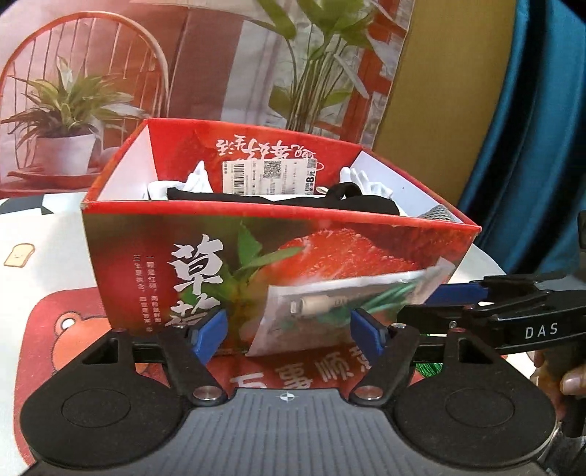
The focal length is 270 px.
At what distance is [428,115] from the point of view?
57.9 cm

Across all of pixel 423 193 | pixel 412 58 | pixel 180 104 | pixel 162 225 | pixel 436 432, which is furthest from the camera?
pixel 412 58

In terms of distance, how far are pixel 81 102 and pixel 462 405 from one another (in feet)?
1.992

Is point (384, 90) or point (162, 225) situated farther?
point (384, 90)

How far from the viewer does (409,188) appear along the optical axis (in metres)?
0.295

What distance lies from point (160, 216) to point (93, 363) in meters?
0.071

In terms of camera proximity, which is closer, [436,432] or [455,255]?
[436,432]

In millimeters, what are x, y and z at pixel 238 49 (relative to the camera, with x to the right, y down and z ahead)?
(-94, -375, 415)

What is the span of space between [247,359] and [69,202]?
35.2cm

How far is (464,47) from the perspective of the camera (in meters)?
0.450

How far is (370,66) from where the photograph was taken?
1.707 feet

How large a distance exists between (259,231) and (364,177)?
20.9 cm

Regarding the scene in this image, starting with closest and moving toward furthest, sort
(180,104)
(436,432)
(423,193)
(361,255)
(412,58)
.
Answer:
1. (436,432)
2. (361,255)
3. (423,193)
4. (180,104)
5. (412,58)

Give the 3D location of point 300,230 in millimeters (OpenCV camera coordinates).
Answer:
(7, -9, 145)

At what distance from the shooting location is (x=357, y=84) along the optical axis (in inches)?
21.32

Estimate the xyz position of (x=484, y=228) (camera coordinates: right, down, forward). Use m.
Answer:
(0.558, -0.052, 0.630)

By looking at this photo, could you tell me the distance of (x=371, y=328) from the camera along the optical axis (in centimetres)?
11.3

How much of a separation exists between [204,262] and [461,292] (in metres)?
0.205

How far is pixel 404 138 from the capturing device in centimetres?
63.0

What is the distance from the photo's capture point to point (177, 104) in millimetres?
442

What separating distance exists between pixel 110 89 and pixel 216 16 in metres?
0.236

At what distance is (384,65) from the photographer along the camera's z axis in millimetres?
527

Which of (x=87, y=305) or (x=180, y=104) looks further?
(x=180, y=104)
